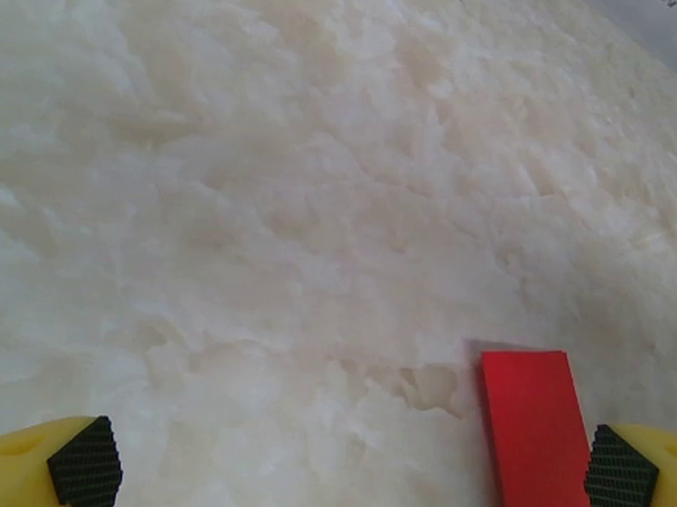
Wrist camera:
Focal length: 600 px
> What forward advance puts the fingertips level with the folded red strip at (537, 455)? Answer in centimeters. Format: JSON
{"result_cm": 16.4}
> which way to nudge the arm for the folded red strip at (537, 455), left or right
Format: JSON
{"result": "right"}
